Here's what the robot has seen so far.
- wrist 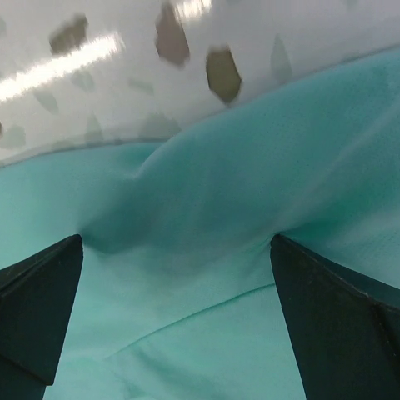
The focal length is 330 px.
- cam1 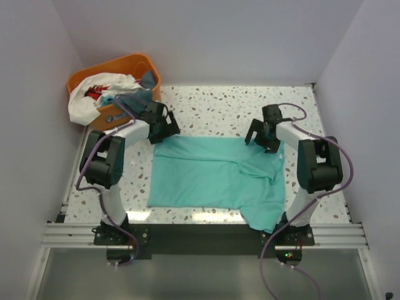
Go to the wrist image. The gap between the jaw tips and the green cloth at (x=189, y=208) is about 1.8 cm.
